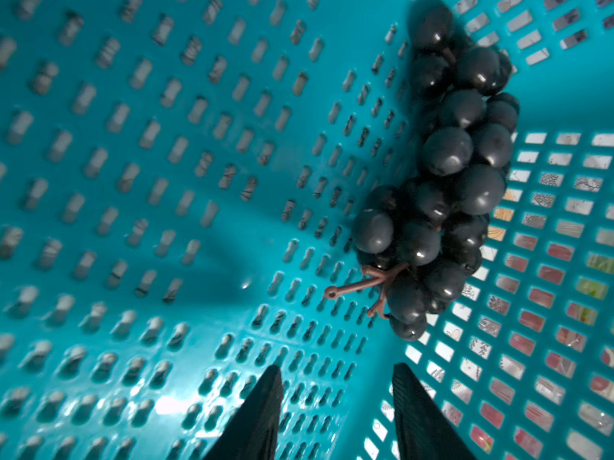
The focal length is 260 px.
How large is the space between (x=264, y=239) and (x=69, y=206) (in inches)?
2.51

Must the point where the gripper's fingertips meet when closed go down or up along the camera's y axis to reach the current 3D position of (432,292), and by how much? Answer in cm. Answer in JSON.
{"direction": "up", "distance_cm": 2.1}

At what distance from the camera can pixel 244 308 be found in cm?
12.0

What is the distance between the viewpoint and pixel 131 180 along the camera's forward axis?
95 mm

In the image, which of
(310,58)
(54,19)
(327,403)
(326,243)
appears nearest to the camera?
(54,19)

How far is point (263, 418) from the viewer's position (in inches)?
3.01

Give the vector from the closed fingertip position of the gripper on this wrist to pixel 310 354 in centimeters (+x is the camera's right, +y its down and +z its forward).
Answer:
(-0.8, 1.2, 4.3)

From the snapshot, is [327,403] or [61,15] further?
[327,403]

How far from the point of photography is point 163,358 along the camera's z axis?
0.111 meters

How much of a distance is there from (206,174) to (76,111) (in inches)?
1.52

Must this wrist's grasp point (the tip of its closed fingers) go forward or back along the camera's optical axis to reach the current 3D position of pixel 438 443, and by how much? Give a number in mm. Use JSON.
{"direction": "back", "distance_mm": 38}

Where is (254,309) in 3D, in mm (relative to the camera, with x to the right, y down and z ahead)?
(-23, 34, 122)

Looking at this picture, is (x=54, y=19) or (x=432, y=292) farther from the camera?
(x=432, y=292)

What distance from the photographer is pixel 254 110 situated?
0.104m

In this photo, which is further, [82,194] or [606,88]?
[606,88]

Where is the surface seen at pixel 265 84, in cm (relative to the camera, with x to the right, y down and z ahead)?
(-1.6, -5.3, 10.3)

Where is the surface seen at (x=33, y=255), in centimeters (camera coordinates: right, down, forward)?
(-8.5, 0.8, 9.0)

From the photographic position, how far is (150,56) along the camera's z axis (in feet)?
0.294

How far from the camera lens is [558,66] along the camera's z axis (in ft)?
0.385

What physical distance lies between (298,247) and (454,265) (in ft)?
0.245

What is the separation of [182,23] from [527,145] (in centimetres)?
19.2

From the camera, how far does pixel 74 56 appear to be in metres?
0.084

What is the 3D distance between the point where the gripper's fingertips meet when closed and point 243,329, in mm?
47

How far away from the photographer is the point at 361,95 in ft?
0.398

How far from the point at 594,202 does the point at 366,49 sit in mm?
139

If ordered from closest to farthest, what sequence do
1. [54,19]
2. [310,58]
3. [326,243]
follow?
[54,19] < [310,58] < [326,243]

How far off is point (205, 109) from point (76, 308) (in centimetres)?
7.8
